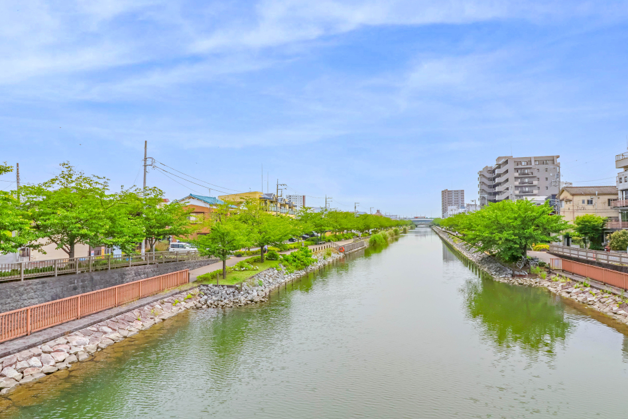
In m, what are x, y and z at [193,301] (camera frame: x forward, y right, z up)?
(26.39, -8.28, -6.30)

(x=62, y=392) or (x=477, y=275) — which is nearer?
(x=62, y=392)

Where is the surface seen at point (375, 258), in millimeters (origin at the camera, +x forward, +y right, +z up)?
(62125, 9850, -7870)

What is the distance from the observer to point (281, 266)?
135 ft

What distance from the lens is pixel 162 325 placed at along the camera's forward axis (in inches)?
847

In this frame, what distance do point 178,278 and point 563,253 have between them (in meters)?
36.6

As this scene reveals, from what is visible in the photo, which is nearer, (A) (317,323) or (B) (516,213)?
(A) (317,323)

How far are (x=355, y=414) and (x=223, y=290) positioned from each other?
58.4ft

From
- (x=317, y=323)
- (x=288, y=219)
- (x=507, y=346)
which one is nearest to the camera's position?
(x=507, y=346)

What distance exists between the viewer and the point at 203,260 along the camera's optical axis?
1497 inches

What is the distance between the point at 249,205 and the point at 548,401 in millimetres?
36118

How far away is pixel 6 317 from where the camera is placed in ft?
48.6

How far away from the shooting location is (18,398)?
12492 millimetres

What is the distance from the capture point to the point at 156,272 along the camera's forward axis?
31016mm

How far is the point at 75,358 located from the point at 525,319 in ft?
78.1

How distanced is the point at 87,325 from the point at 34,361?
3567mm

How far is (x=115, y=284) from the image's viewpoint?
85.4 ft

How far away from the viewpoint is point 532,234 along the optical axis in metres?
35.1

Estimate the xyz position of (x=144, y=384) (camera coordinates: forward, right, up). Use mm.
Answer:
(13984, -6170, -6375)

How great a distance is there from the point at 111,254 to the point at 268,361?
14.9 meters

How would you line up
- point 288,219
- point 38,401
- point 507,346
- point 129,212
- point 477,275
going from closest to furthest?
point 38,401
point 507,346
point 129,212
point 477,275
point 288,219

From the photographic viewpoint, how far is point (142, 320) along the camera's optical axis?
21188mm

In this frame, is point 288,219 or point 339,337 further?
point 288,219
